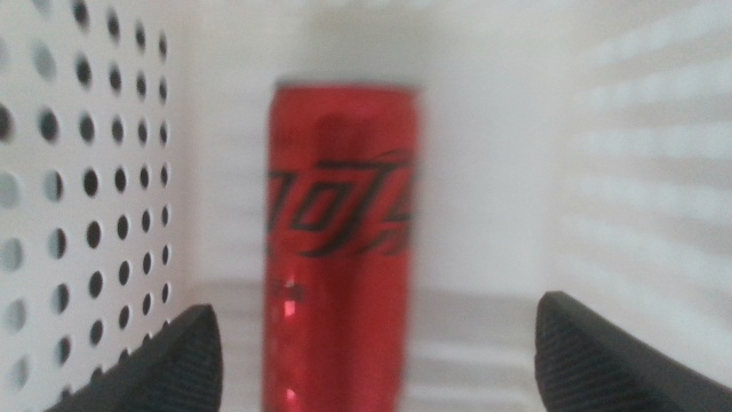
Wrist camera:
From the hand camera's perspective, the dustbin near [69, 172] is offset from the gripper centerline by 28 millimeters up.
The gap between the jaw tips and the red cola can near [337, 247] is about 68 millimeters.
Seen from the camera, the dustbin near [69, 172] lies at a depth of 148 millimeters.
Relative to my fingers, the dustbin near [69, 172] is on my left.
